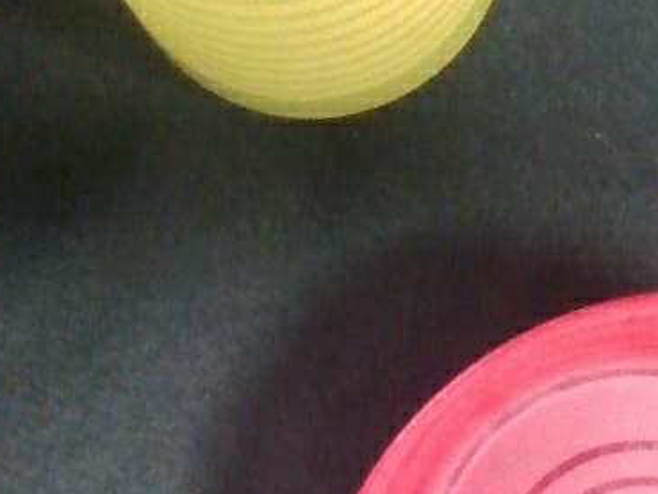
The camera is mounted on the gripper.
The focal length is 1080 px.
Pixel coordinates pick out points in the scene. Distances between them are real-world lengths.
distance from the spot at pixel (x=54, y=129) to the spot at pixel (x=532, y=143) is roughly 9 centimeters
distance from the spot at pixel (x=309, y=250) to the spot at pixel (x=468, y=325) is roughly 3 centimeters
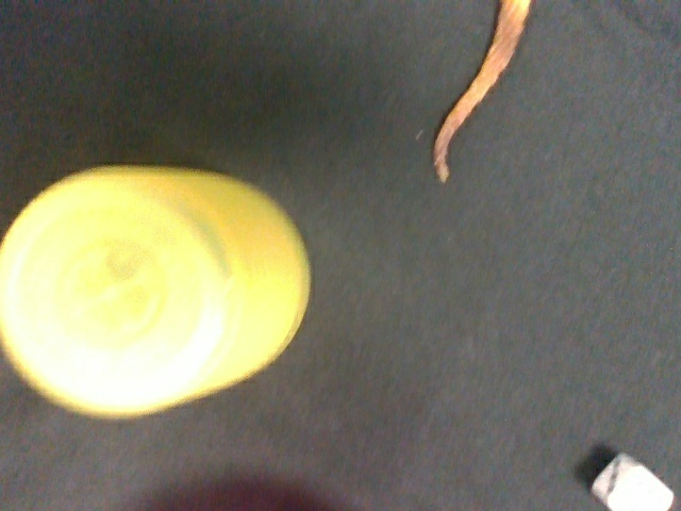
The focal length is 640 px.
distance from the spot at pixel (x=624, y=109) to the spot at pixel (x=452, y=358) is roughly 10 centimeters
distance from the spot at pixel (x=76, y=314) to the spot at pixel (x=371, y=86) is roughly 13 centimeters
